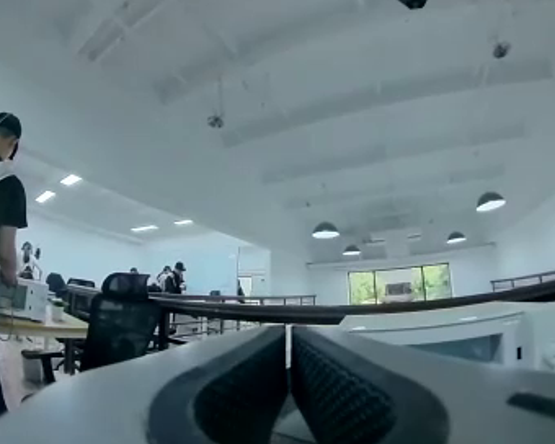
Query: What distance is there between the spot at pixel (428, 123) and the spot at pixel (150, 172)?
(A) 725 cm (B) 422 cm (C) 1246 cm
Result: B
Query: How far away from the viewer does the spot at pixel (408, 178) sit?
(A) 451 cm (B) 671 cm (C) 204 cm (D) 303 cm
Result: A
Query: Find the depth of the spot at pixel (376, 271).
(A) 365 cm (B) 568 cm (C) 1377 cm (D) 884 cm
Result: B
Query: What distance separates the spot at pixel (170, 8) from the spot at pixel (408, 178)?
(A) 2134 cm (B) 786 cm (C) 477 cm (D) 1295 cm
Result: C
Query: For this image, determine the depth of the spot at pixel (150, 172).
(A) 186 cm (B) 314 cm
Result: B
